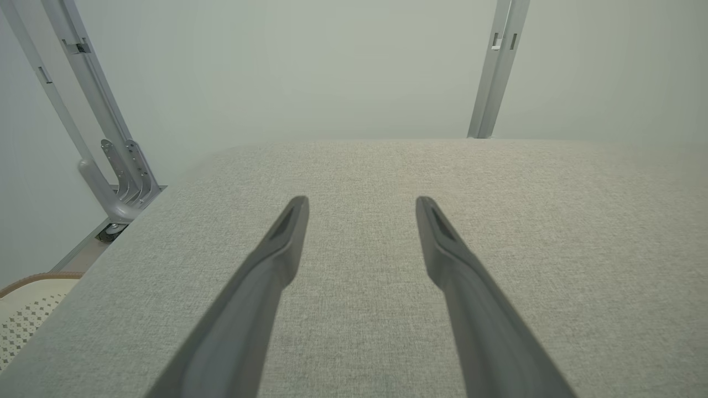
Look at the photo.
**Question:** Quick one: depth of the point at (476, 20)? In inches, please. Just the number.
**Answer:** 23.6

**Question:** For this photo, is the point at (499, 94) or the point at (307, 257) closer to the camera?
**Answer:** point at (307, 257)

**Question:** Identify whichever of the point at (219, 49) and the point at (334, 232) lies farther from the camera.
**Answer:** point at (219, 49)

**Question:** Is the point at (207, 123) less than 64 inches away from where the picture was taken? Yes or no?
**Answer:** Yes

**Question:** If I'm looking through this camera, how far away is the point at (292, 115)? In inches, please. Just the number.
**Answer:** 28.5

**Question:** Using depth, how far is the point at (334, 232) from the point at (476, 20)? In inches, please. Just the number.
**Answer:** 24.4

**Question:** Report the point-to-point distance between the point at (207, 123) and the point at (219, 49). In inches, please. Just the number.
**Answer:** 7.9

